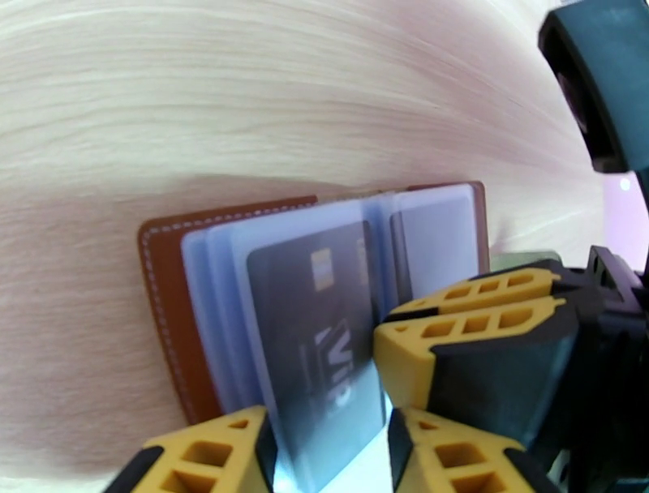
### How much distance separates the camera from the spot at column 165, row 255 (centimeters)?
8.2 cm

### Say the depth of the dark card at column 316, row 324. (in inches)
3.8 in

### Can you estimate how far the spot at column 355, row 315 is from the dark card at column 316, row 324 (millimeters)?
18 mm

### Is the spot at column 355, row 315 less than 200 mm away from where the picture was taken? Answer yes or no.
yes

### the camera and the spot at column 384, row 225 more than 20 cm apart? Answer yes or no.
no

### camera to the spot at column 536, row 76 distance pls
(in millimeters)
231 mm

